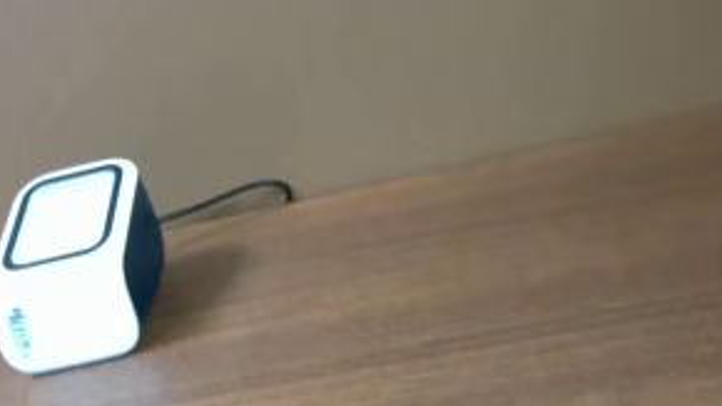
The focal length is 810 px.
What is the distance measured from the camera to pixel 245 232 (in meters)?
0.626

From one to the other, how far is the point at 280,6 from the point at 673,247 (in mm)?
317

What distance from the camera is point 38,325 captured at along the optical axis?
0.501 metres

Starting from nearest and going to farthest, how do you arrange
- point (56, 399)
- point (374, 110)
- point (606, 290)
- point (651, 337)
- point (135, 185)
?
point (651, 337) → point (606, 290) → point (56, 399) → point (135, 185) → point (374, 110)

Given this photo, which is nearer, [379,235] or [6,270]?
[6,270]

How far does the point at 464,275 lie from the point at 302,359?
10.9 centimetres

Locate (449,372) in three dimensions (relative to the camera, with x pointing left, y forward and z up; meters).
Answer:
(-0.046, 0.410, -0.086)

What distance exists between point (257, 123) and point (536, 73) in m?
0.215

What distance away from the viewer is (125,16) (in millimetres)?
590

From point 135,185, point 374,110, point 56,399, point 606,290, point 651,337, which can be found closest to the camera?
point 651,337

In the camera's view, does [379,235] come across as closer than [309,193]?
Yes

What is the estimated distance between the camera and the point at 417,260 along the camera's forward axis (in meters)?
0.519

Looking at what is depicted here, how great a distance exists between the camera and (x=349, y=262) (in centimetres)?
53.9

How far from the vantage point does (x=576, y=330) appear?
1.352ft

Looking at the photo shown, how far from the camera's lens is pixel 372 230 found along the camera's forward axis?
22.46 inches

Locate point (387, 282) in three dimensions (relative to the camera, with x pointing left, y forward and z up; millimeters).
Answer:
(-17, 503, -49)

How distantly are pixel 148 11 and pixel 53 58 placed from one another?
0.268 feet

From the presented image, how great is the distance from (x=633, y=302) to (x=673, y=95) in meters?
0.245

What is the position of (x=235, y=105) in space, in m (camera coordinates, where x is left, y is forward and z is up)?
(0.093, 0.619, 0.074)

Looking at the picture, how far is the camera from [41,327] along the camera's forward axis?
0.501 metres

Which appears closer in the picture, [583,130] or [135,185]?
[135,185]

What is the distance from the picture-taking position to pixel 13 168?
2.132 feet

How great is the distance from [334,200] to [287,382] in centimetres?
21.9
